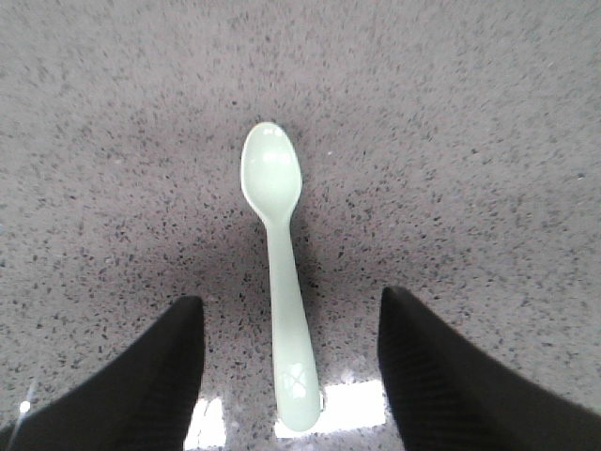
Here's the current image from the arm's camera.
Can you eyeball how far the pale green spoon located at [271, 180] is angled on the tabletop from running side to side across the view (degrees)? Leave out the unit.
85
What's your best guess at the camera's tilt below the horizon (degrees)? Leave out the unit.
81
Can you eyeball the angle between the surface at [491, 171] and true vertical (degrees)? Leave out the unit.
90
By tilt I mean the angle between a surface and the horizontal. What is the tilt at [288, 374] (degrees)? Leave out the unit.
13
